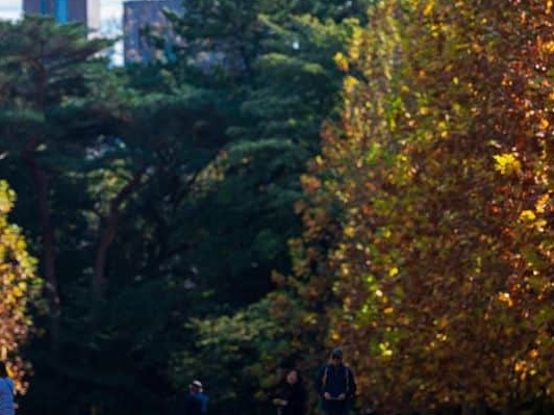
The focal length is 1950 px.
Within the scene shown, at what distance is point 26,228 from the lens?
74.8 meters

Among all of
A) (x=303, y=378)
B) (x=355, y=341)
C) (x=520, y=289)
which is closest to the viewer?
(x=520, y=289)

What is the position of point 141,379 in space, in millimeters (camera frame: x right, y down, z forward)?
(-5146, 6510, 73922)

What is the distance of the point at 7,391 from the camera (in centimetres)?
2507

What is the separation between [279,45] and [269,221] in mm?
6578

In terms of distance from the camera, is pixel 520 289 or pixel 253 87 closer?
pixel 520 289

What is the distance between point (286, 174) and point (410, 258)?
108 ft

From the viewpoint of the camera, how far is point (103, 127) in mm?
74341

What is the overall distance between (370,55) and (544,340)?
30.9 meters

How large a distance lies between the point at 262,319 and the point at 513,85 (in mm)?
33830

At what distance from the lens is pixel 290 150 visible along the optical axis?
6752 cm

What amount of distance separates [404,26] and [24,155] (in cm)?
2867

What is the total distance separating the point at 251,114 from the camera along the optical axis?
2768 inches

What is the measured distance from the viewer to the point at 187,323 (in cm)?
6884

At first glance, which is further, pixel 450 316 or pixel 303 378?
pixel 303 378

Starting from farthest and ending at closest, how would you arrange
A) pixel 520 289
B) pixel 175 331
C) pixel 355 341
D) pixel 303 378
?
1. pixel 175 331
2. pixel 303 378
3. pixel 355 341
4. pixel 520 289

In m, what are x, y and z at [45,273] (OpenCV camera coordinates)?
(-8.93, 2.54, 75.03)

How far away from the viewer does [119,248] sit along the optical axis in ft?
251

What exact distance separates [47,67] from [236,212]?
10.6 m

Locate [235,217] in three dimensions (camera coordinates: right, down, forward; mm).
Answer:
(-1507, 382, 71536)

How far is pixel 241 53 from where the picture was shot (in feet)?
254

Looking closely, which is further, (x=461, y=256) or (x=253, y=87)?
(x=253, y=87)

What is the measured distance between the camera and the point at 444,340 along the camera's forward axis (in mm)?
36287
